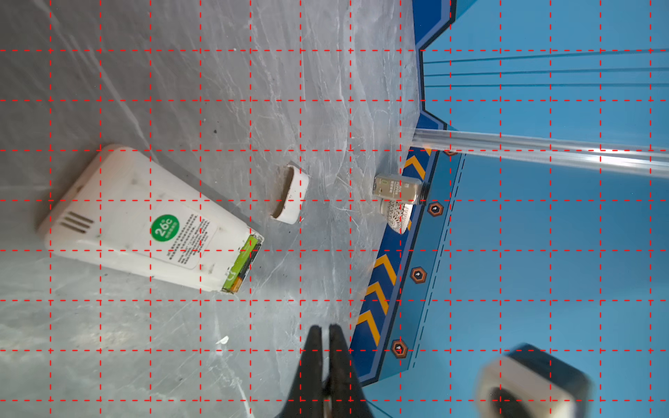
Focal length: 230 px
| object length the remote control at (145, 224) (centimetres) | 12.0 |
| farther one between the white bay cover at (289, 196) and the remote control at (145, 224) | white bay cover |
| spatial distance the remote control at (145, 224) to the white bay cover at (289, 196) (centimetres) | 12.4 |
